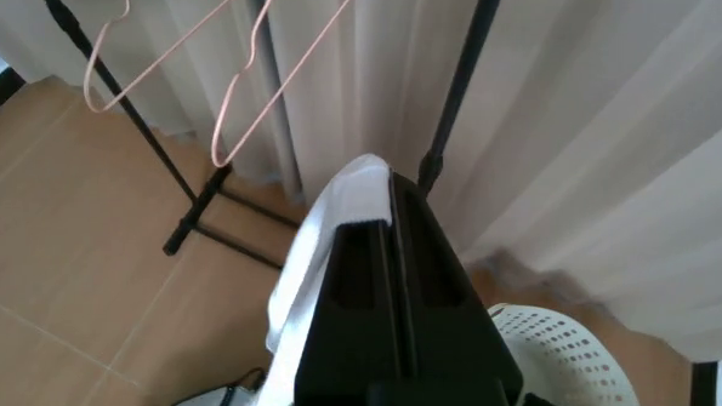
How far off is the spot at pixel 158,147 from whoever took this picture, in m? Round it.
Around 1.10m.
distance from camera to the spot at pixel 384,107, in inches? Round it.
The camera is 34in from the spot at pixel 384,107.
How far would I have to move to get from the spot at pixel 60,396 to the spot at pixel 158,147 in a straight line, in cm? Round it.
Somewhere around 82cm.
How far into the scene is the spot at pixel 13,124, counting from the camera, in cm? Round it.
Maybe 159cm.
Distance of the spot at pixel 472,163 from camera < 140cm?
Yes.
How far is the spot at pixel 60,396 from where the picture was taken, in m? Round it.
I'd say 1.16m.
